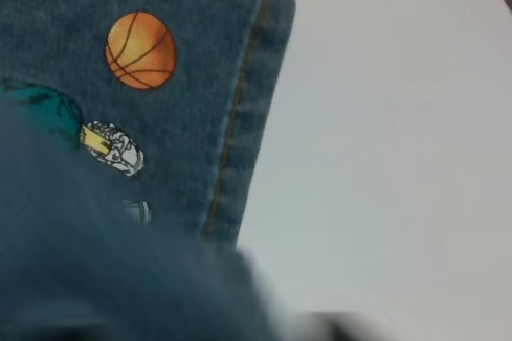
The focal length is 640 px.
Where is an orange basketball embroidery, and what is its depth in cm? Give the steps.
Position in the image: (140, 45)
Endpoints: (140, 12), (140, 88)
Span in pixels = 88 − 12 = 76 px
Actual span ≈ 2.7 cm
Depth = focal length × actual span / span in pixels = 640 × 2.7 / 76 = 22.7 cm
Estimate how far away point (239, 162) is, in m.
0.253
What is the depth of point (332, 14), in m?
0.266
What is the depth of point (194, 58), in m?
0.240
